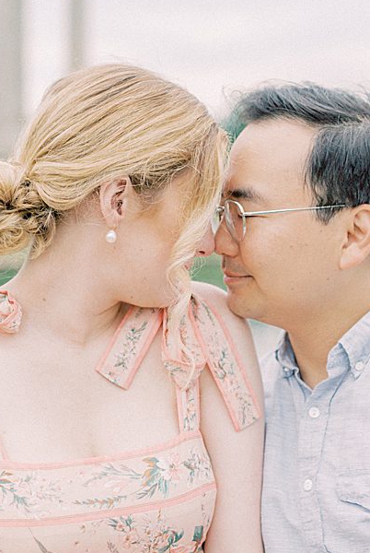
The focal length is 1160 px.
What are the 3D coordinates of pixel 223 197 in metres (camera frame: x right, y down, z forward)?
(0.08, -0.17, 2.54)

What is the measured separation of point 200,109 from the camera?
2321 mm

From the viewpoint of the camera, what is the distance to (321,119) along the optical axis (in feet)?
8.24

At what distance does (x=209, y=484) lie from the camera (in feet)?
7.69

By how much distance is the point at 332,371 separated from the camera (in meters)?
2.51

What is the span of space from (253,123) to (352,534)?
905mm

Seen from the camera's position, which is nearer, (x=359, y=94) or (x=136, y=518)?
(x=136, y=518)

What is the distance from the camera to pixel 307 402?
255 cm

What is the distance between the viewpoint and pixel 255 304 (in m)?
2.58

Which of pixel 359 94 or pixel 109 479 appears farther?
pixel 359 94

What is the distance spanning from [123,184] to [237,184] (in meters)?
0.35

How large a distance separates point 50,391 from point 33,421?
79 millimetres

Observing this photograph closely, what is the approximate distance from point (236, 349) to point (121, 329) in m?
0.26

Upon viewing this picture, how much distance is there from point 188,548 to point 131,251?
0.60m

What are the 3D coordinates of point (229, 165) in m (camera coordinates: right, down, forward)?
(0.10, -0.25, 2.55)

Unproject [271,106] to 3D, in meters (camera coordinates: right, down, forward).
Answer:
(0.19, -0.38, 2.55)

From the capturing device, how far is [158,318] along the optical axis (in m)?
2.47

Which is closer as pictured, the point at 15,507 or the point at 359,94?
the point at 15,507

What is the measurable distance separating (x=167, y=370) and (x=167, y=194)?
377 millimetres

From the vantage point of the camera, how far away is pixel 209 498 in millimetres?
2335

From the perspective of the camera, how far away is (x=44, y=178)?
2282 millimetres
